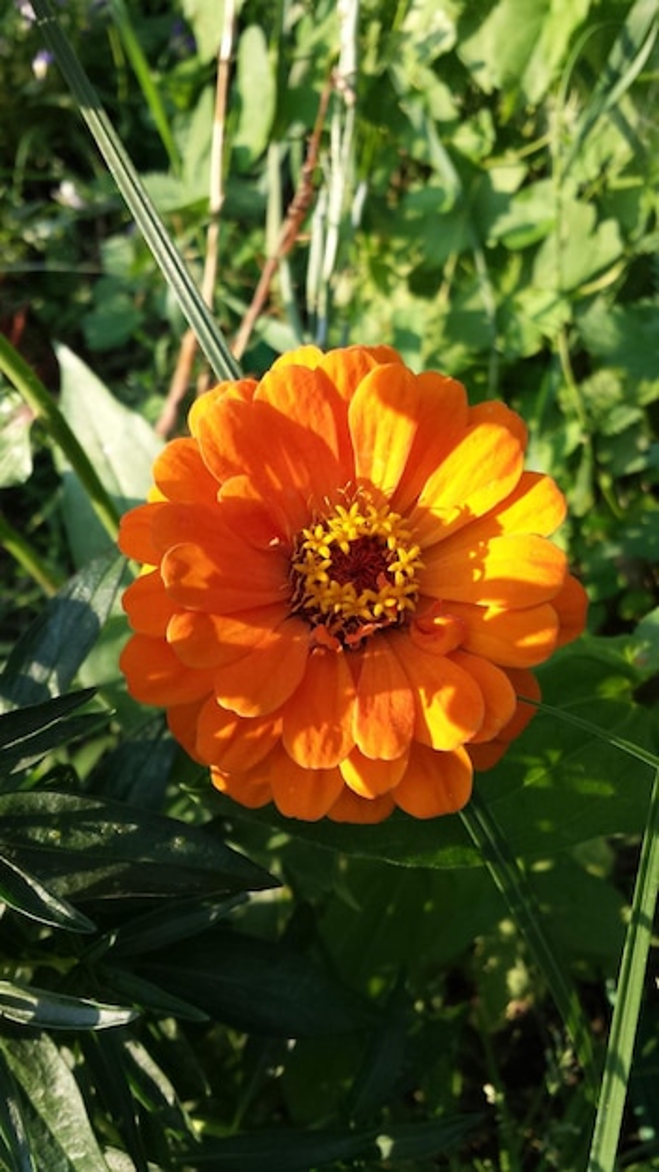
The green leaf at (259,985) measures 0.018 metres across.
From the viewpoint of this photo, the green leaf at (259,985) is 0.330 metres away.
